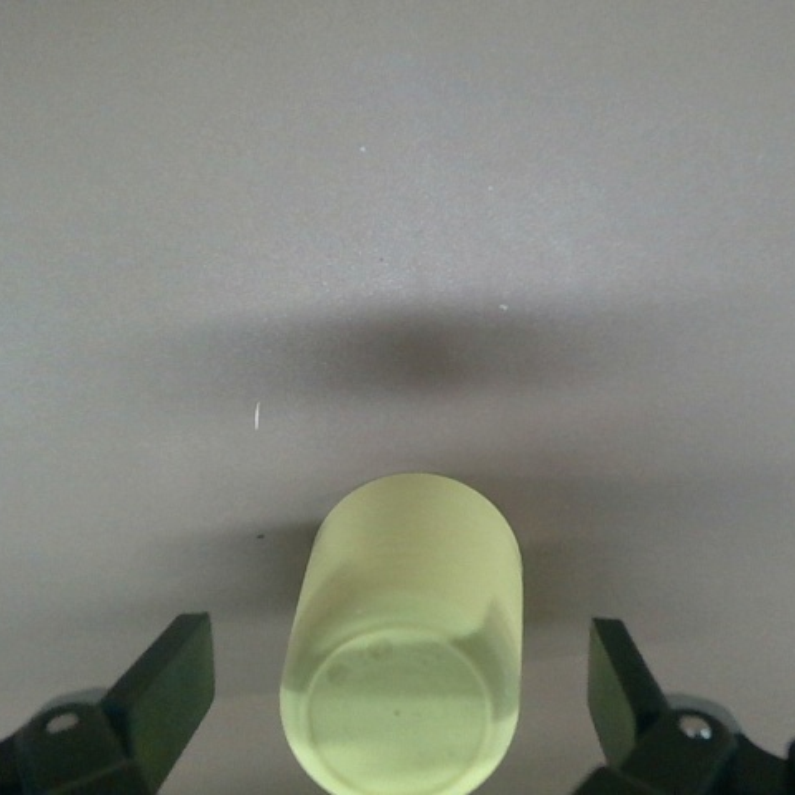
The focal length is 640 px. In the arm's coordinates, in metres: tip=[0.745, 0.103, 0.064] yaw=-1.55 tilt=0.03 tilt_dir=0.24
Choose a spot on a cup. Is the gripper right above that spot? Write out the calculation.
Cup: pixel (404, 630)
Spot straight below the gripper: (407, 633)
Gap right in the picture ≈ 0.001 m
Gap up in the picture ≈ 0.010 m
Picture right, in the arm's axes = (cos(yaw), sin(yaw)) = (cos(-1.55), sin(-1.55)) = (0.021, -1.000)
Picture up, in the arm's axes = (-sin(yaw), cos(yaw)) = (1.000, 0.021)
Move = gap right * picture right + gap up * picture up = 0.001 * (0.021, -1.000) + 0.010 * (1.000, 0.021) = (0.010, -0.001) m
Goal = tip + move = (0.745, 0.103) + (0.010, -0.001) = (0.755, 0.102) m
Length of the move = sqrt(0.010^2 + (-0.001)^2) = 0.010 m
Lined up (within 0.02 m)? 0.010 < 0.02, so yes
